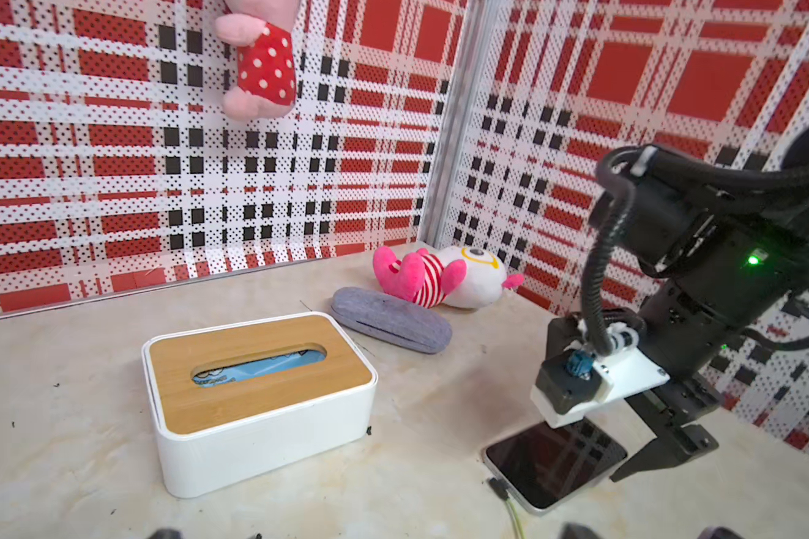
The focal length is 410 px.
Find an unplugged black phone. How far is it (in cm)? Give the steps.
Pixel: (548, 462)
Opposite edges: (536, 425), (575, 490)
Apparent size = sqrt((575 - 536)^2 + (490 - 425)^2) = 76 px
Real size: about 7.0 cm
Depth = focal length * real size / apparent size = 410 * 7.0 / 76 = 37.8 cm
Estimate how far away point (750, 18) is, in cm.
48.8
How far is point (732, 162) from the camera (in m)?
0.527
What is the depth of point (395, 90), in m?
0.688
